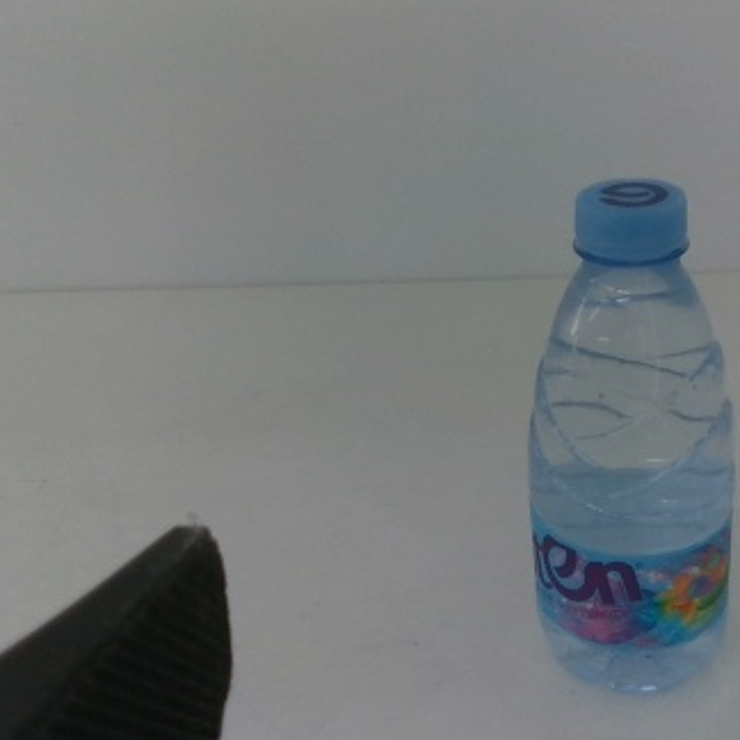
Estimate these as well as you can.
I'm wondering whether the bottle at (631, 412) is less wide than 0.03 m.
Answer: nope
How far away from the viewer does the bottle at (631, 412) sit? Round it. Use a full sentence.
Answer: The bottle at (631, 412) sits 0.30 m from the camera.
